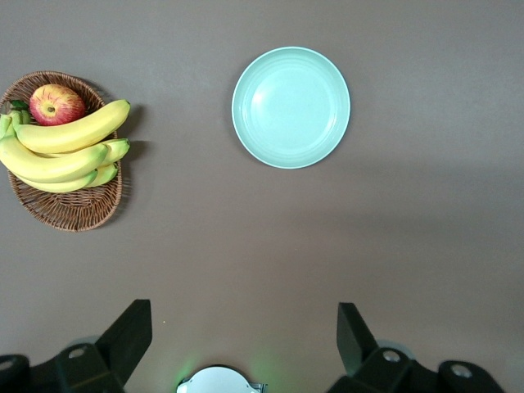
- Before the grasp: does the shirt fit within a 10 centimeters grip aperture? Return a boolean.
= not in the image
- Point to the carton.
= not in this picture
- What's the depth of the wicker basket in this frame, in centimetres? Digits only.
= 59.6
